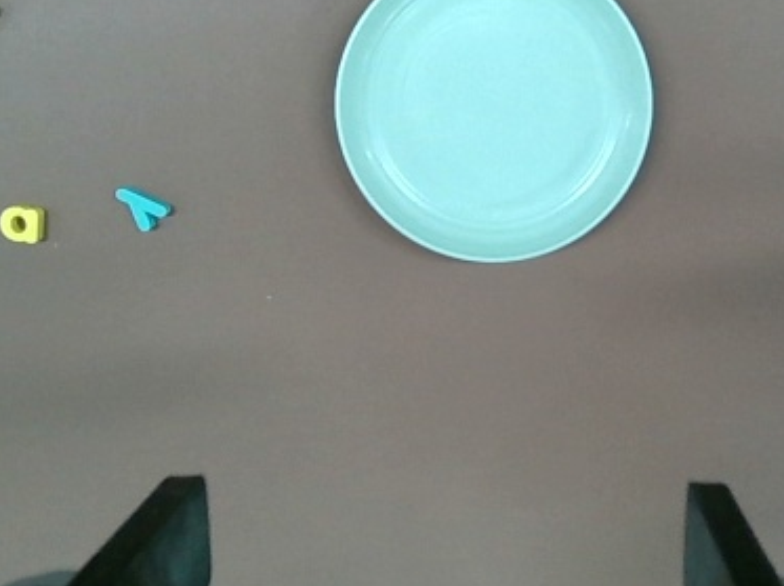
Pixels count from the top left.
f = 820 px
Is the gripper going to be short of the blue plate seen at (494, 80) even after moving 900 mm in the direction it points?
Nope
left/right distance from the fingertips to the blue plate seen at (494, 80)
6 mm right
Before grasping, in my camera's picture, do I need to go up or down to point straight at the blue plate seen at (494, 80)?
Up
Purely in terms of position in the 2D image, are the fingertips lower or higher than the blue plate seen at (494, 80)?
Lower
